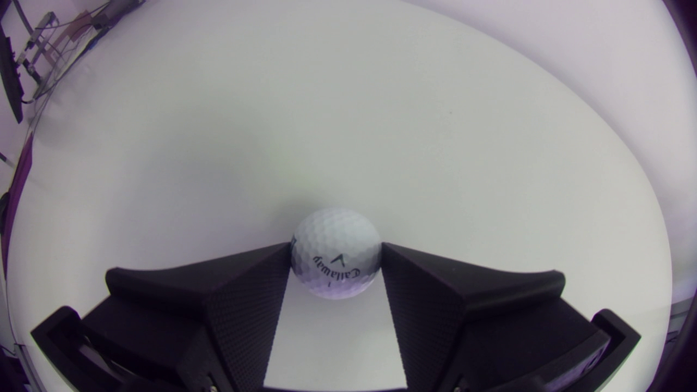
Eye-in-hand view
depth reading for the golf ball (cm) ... 12.0
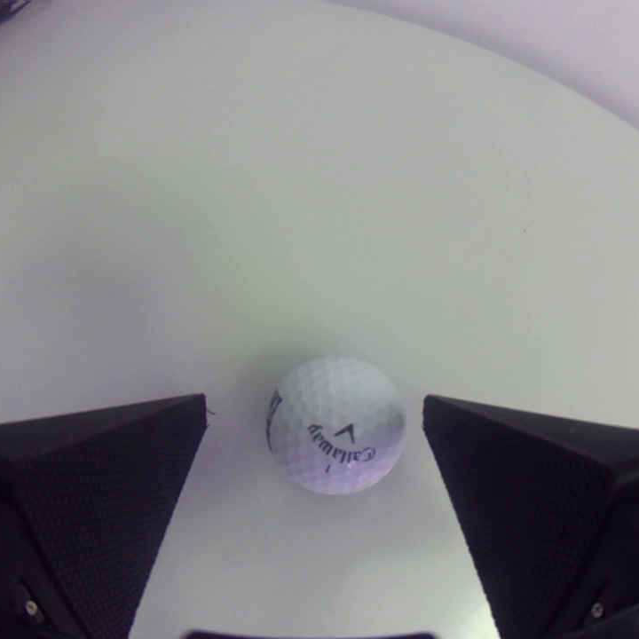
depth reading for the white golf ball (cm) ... 9.8
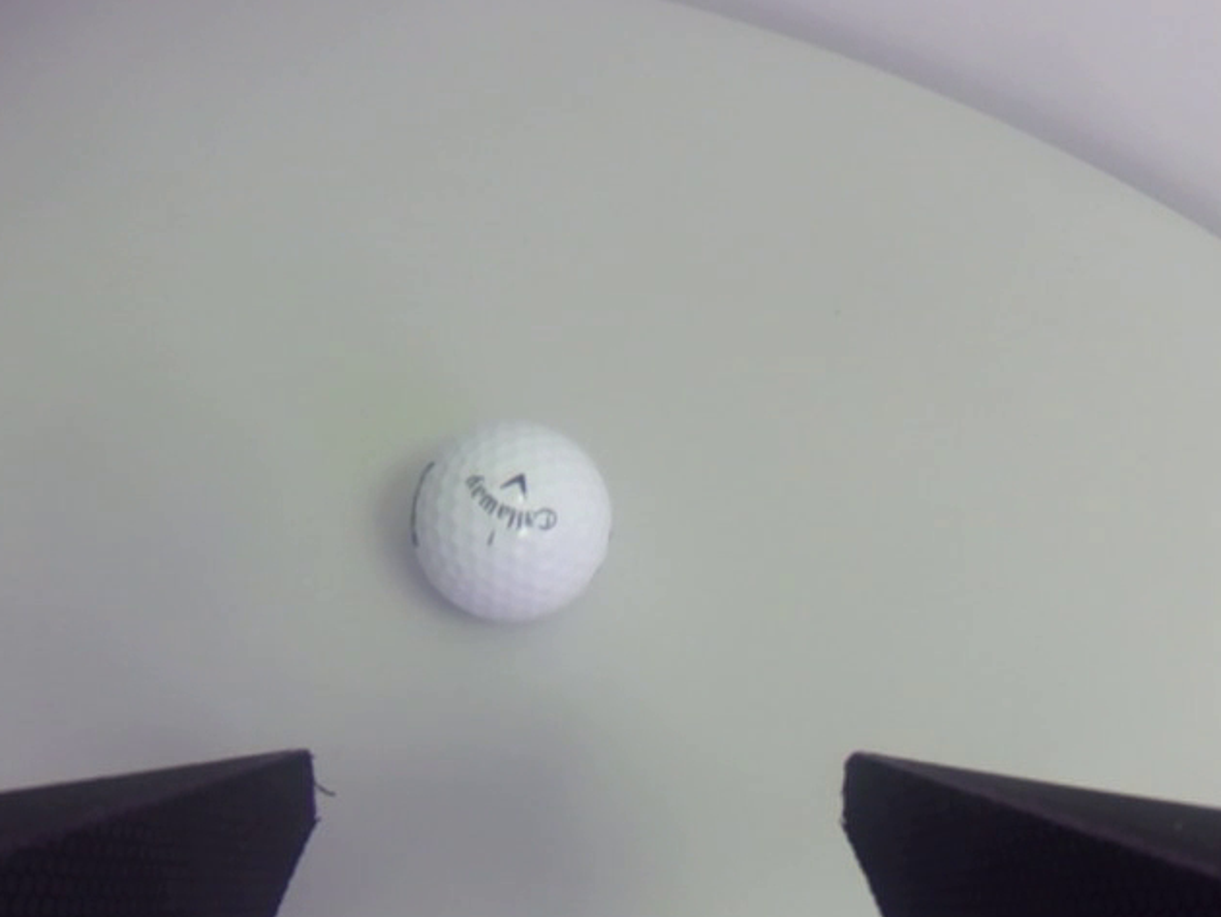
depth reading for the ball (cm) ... 17.3
